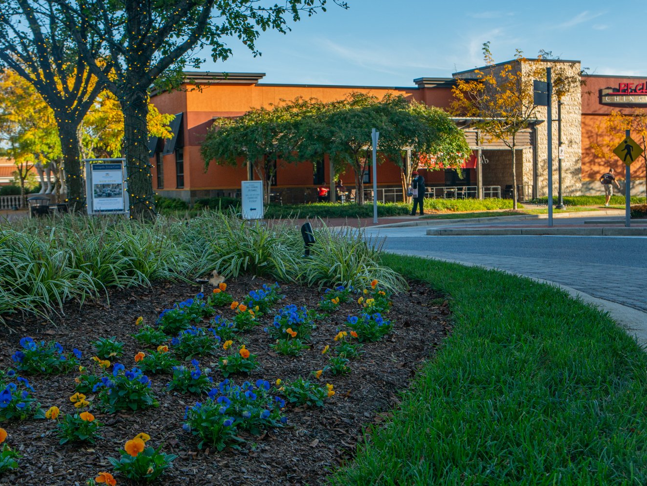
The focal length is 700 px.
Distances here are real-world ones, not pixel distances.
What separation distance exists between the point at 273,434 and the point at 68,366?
52.3 inches

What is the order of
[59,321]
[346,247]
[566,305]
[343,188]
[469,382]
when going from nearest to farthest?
[469,382]
[59,321]
[566,305]
[346,247]
[343,188]

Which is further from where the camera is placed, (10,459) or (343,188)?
(343,188)

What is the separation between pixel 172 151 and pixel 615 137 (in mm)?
25581

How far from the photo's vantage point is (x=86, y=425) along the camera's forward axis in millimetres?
2987

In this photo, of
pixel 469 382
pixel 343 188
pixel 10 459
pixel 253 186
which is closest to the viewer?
pixel 10 459

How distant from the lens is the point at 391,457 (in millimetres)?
2960

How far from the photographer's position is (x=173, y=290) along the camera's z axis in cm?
609

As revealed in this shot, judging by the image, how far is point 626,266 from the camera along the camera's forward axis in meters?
10.4

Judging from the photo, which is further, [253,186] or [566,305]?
[253,186]

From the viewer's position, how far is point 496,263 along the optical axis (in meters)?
10.5

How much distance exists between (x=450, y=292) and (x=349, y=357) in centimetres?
272

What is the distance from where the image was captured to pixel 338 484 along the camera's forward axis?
9.29 feet

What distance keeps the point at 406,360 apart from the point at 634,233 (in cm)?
1281

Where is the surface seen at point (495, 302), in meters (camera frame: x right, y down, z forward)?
(1.54, 0.53, 6.32)

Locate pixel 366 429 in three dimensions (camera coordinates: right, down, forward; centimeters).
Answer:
(21, 92, 346)

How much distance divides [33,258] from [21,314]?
85 cm

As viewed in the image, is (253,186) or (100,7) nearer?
(100,7)

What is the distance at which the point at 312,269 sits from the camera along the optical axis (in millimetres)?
6949

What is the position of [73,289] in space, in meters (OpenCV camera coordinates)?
(-1.89, 0.35, 5.27)

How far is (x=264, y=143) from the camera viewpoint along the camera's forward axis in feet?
92.7

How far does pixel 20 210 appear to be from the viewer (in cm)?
4149

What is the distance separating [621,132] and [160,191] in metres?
26.3
